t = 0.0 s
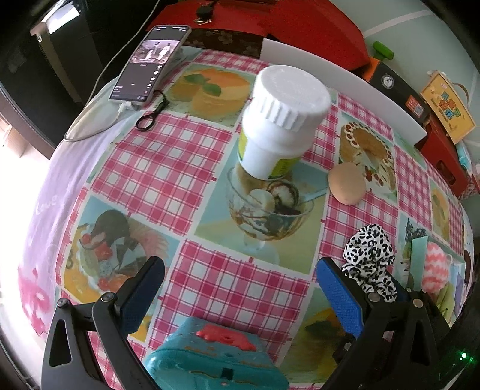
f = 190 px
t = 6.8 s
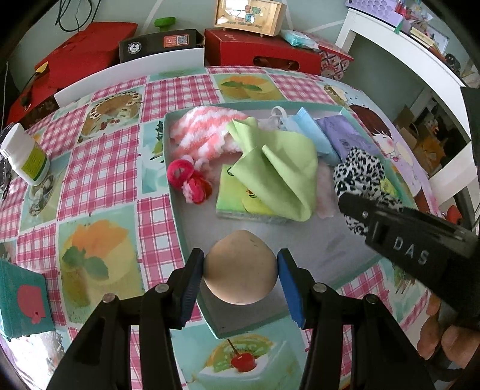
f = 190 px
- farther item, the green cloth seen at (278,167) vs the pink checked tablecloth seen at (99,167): The pink checked tablecloth.
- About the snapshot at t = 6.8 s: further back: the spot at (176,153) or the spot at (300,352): The spot at (176,153).
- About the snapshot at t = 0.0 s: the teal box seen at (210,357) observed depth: 6.7 cm.
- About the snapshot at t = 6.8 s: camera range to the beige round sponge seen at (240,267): 10.6 cm.
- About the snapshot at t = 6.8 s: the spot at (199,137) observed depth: 16.7 cm.
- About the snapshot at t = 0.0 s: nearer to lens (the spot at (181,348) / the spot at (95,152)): The spot at (181,348).
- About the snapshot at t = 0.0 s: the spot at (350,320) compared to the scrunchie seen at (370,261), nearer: The spot at (350,320).
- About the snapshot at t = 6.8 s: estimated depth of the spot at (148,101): 23.1 cm.
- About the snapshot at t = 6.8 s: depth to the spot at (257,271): 10.5 cm.
